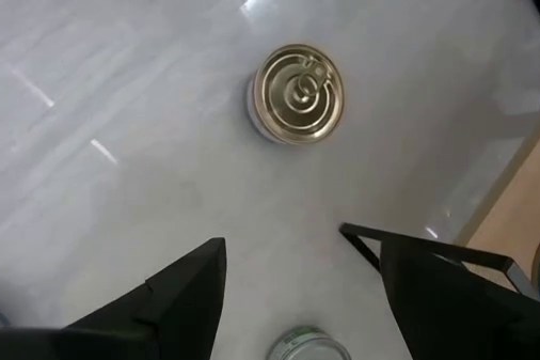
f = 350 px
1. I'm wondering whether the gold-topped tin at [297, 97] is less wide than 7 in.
yep
